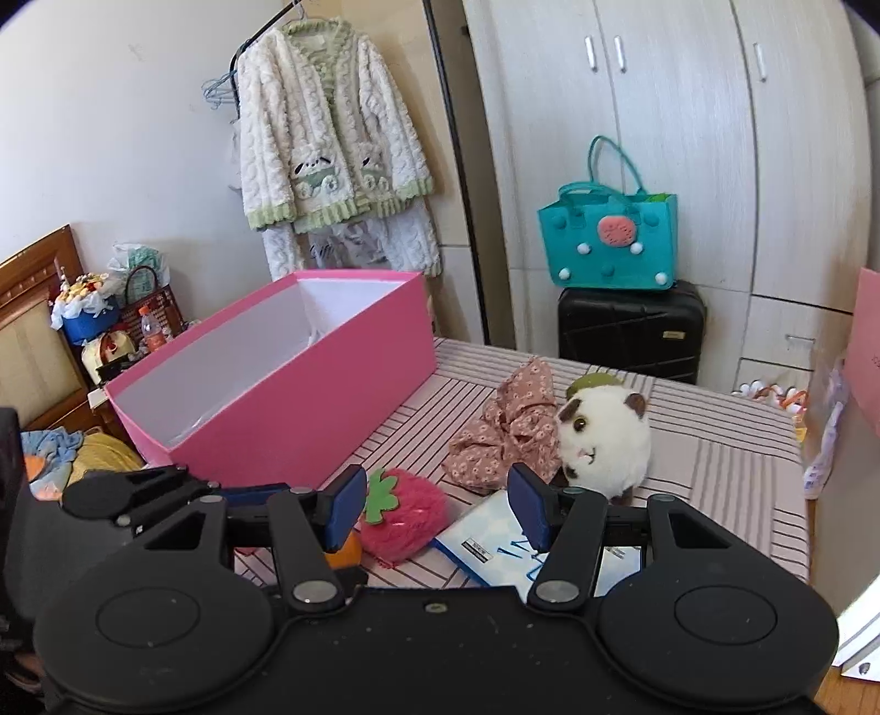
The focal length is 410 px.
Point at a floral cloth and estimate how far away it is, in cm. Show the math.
Location: (515, 428)
Edges: (473, 490), (555, 400)
Apparent size = √((555 - 473)² + (490 - 400)²) = 122 px
Real size ≈ 8.9 cm
Distance = focal length · real size / apparent size = 410 · 8.9 / 122 = 29.9 cm
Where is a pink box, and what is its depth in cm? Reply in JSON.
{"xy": [267, 393], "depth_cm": 26.6}
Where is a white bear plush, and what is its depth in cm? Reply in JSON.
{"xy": [603, 423], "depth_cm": 23.5}
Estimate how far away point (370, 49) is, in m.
0.925
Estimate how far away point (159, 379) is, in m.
0.365
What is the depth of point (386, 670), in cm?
4.3
